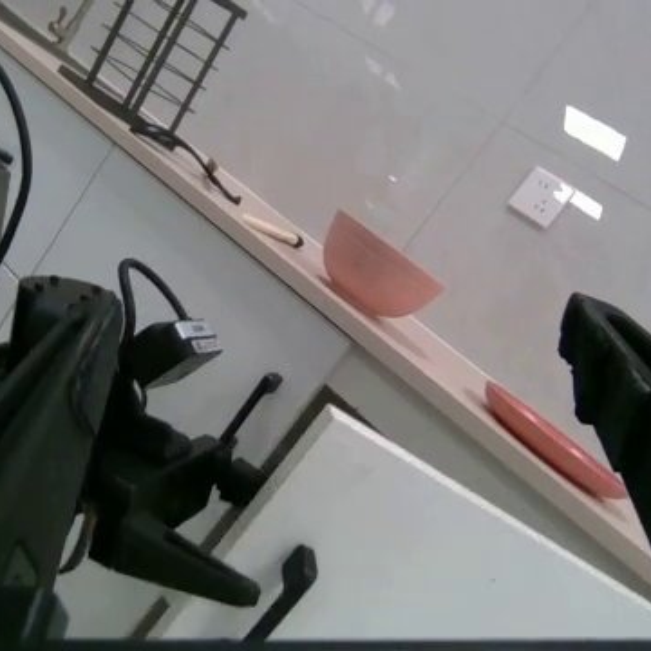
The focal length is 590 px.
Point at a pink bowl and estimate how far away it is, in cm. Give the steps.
Pixel: (382, 283)
Edge pixels: (326, 241), (418, 309)
Apparent size = sqrt((418 - 326)^2 + (309 - 241)^2) = 114 px
Actual size ≈ 12.1 cm
Depth = focal length * actual size / apparent size = 590 * 12.1 / 114 = 62.6 cm
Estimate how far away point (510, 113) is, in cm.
107.7
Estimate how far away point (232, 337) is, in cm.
62.5
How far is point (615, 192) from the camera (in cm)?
100.1
